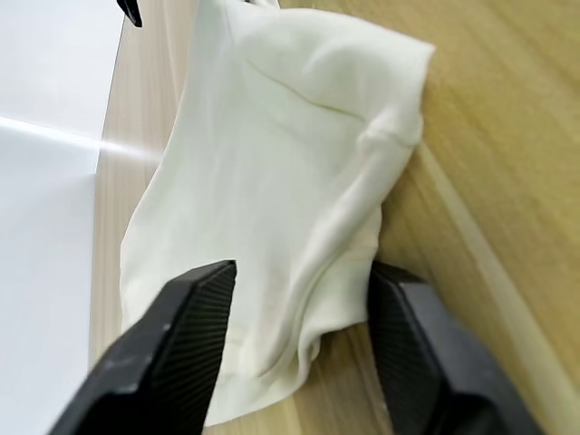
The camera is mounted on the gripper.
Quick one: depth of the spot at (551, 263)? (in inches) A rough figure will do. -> 3 inches
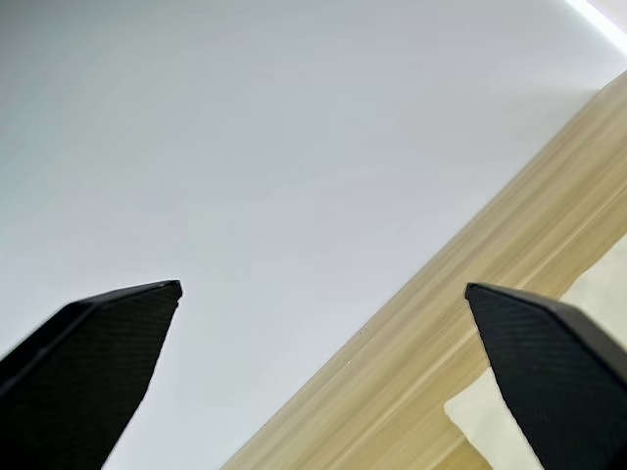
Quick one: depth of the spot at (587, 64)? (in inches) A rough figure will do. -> 24 inches
